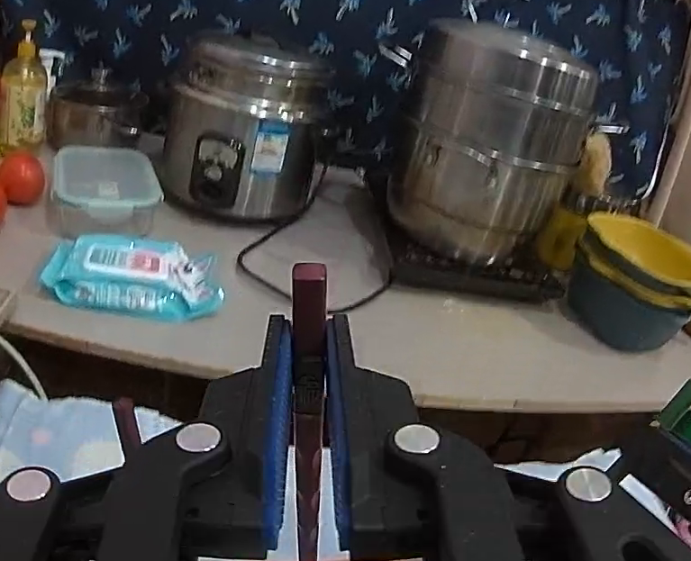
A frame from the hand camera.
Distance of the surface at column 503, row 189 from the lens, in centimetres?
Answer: 70.7 centimetres
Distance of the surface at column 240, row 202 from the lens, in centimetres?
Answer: 77.0 centimetres
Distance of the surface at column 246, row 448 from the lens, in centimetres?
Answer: 8.2 centimetres
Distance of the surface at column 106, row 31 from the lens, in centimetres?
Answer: 91.1 centimetres
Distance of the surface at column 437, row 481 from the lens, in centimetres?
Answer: 7.2 centimetres
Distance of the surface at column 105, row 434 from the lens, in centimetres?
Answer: 44.2 centimetres
